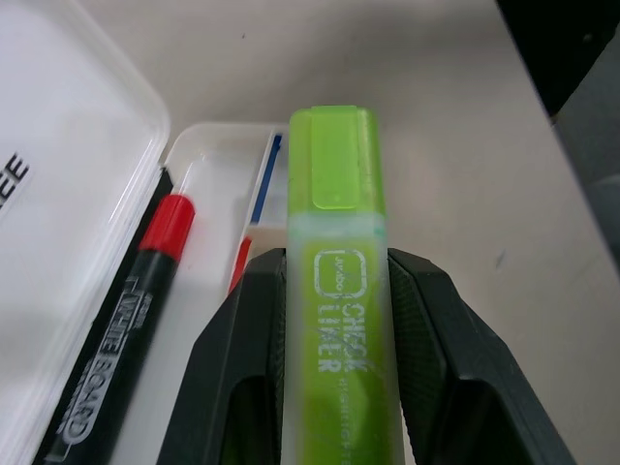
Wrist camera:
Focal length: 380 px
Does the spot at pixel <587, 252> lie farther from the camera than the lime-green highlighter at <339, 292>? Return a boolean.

True

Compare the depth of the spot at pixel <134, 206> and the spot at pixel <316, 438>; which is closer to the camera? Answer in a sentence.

Depth-wise, of the spot at pixel <134, 206> and the spot at pixel <316, 438>, the nearer is the spot at pixel <316, 438>.

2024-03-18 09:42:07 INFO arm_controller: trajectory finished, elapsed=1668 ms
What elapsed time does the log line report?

1668 ms

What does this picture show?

A black gripper holds a green highlighter above a pale tabletop, with a whiteboard marker and white plastic containers nearby.

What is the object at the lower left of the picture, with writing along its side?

It is a black whiteboard marker with a red cap.

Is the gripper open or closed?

It is closed around the object it is holding.

